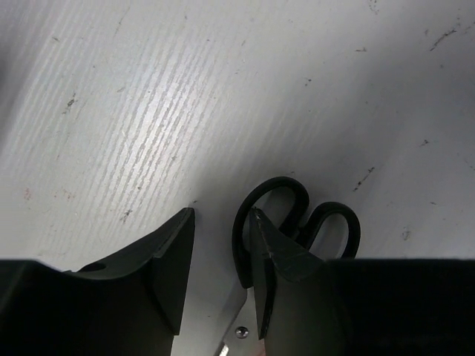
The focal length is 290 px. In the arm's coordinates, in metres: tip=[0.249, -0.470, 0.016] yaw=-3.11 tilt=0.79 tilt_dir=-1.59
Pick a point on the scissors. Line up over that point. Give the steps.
Scissors: at (240, 341)
Where the gripper would land: (221, 212)
Gap right in the image ≈ 0.011 m
Gap up in the image ≈ -0.074 m
Image right, in the arm's axes = (cos(yaw), sin(yaw)) = (cos(-3.11), sin(-3.11)) = (-1.000, -0.032)
Image up, in the arm's axes = (-sin(yaw), cos(yaw)) = (0.032, -1.000)
Move = gap right × image right + gap up × image up = 0.011 × (-1.000, -0.032) + (-0.074) × (0.032, -1.000) = (-0.013, 0.074) m
New position = tip + move = (0.249, -0.470) + (-0.013, 0.074) = (0.236, -0.396) m
Length of the move = √((-0.013)² + 0.074²) = 0.075 m
Lined up before moving (within 0.02 m)? 0.075 ≥ 0.02, so no
